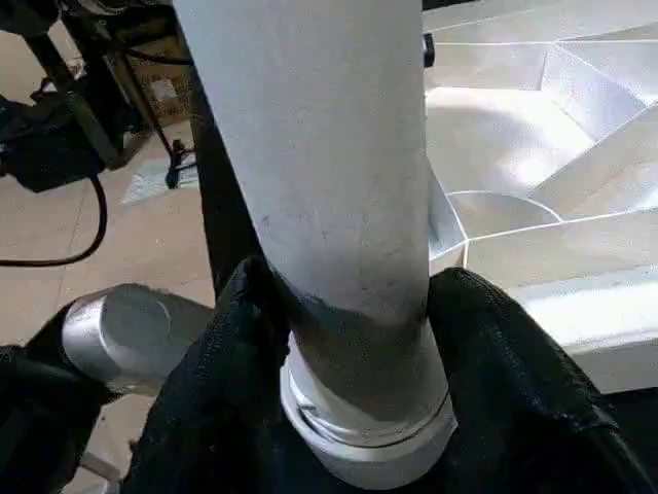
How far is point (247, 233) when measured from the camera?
0.805ft

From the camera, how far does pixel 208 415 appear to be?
6.5 centimetres

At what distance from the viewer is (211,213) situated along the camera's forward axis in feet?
0.870

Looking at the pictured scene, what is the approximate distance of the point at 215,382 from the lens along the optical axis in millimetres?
69

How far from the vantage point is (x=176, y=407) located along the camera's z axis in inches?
2.55

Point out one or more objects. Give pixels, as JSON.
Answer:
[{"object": "socket collar", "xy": [370, 435]}]

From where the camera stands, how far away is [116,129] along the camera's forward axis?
65.5 cm

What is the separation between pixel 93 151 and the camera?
62.6cm

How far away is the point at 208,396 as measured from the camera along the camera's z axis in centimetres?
6.7
